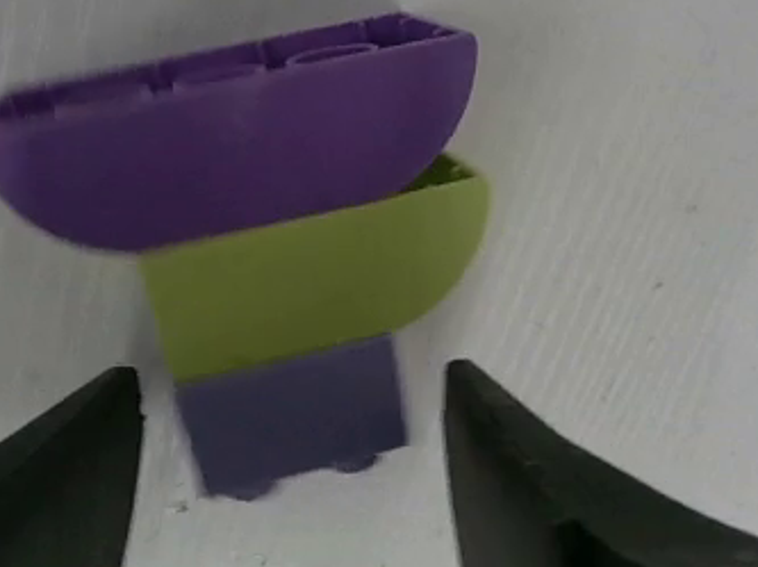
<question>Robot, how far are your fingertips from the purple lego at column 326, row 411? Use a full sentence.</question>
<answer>Measured from the fingertips, the purple lego at column 326, row 411 is 0.020 m away.</answer>
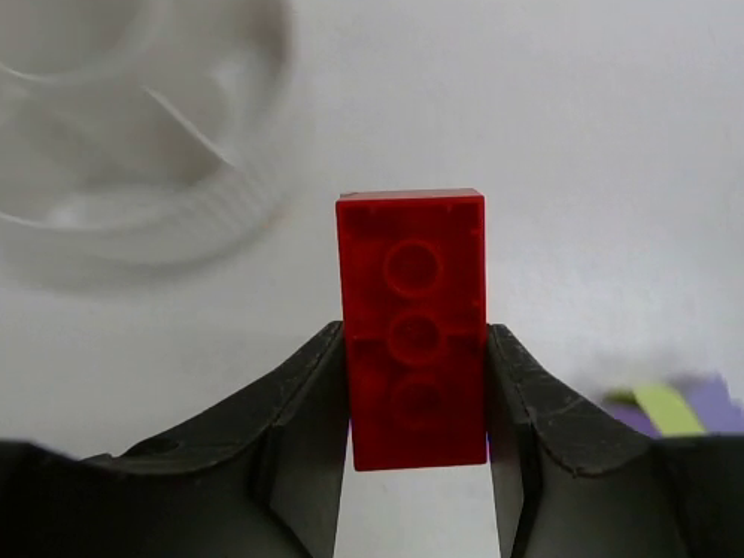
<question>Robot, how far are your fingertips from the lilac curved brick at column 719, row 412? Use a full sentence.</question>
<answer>Measured from the fingertips, the lilac curved brick at column 719, row 412 is 0.188 m away.</answer>
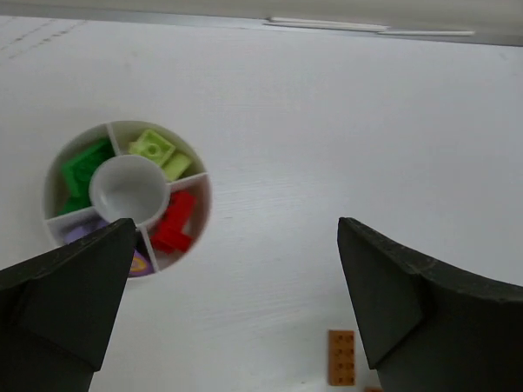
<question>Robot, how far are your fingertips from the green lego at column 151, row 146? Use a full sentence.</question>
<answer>Measured from the fingertips, the green lego at column 151, row 146 is 0.217 m away.</answer>
